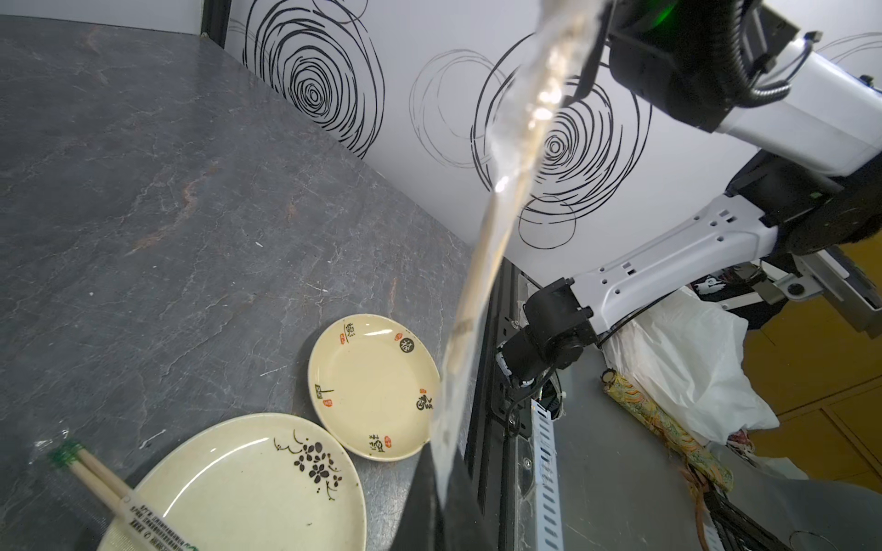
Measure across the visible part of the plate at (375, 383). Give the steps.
Actual span ≈ 14.4 cm
Edge pixels: (358, 454), (384, 317)
Span in the image = √((384 - 358)² + (454 - 317)²) = 139 px
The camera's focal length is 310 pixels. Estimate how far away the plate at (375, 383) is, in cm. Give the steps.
Depth = focal length × actual span / span in the image = 310 × 14.4 / 139 = 32.1 cm
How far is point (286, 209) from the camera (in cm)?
42.0
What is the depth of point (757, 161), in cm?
33.0
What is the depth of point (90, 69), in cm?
37.7
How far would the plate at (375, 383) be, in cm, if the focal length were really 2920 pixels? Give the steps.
Depth = focal length × actual span / span in the image = 2920 × 14.4 / 139 = 302.5 cm
